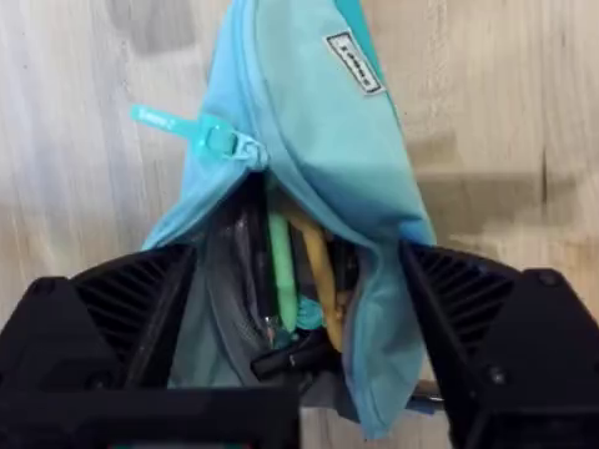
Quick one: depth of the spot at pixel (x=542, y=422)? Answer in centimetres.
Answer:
The spot at pixel (x=542, y=422) sits about 12.2 cm away.
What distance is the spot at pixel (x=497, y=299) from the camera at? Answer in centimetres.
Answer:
About 16.2 cm.
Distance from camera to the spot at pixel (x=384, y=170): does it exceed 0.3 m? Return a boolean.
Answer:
false
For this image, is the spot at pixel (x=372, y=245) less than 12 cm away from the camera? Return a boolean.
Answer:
false
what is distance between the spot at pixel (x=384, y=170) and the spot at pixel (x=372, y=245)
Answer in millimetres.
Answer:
Approximately 34 mm.
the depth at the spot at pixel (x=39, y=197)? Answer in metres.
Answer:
Roughly 0.287 m from the viewpoint.
